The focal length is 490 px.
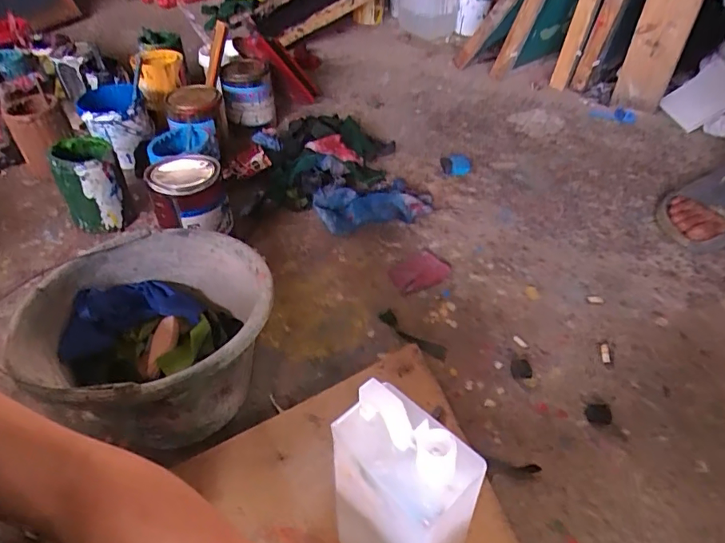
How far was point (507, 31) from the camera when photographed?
127.9 centimetres

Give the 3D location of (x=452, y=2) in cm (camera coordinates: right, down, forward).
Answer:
(32.5, -97.0, 178.7)

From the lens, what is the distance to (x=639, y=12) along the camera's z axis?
3.593ft

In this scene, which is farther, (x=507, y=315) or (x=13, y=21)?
(x=13, y=21)

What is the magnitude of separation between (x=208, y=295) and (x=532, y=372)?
0.41 metres

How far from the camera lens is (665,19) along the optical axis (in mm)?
1054

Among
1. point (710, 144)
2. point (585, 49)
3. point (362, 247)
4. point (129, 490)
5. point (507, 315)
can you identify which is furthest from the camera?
point (585, 49)

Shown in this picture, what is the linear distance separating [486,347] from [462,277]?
0.13 m

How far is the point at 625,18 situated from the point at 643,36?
69mm

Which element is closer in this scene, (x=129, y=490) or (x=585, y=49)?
(x=129, y=490)

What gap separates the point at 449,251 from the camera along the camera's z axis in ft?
2.55

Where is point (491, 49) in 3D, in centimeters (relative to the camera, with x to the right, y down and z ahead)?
(35.3, -60.8, 135.7)

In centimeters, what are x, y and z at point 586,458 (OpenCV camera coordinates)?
(23.5, 19.7, 52.4)

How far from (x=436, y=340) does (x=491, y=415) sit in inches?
4.75

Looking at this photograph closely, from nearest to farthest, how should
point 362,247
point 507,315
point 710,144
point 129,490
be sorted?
point 129,490 → point 507,315 → point 362,247 → point 710,144

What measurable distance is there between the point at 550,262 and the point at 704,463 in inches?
12.76

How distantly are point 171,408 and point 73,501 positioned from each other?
0.663 ft

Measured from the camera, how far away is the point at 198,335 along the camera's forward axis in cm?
57.8

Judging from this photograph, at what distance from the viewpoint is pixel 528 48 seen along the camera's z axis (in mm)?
1297

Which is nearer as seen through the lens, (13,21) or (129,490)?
(129,490)

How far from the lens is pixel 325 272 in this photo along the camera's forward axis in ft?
2.42

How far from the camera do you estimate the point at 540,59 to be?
134.9 cm

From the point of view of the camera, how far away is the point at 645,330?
655 mm
